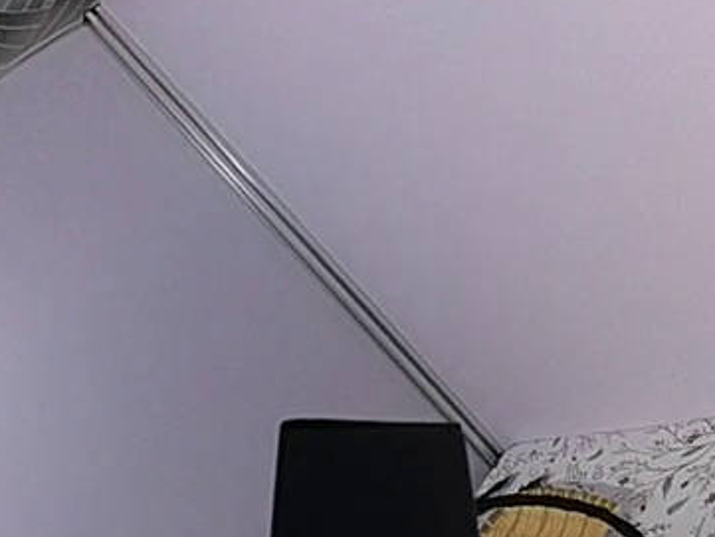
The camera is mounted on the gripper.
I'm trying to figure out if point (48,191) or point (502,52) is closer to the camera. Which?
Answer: point (502,52)
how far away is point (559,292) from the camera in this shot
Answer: 28.4in
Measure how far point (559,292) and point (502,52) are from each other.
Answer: 11.0in
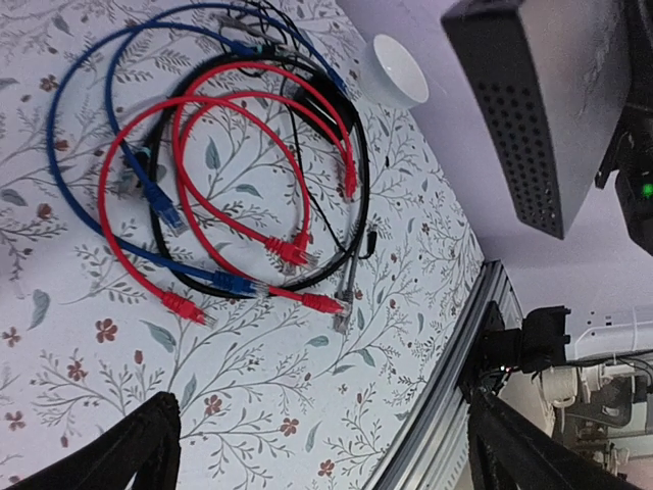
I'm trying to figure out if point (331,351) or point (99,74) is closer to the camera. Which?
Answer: point (99,74)
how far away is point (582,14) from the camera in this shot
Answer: 2.9in
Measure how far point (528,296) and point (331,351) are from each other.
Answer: 21.8in
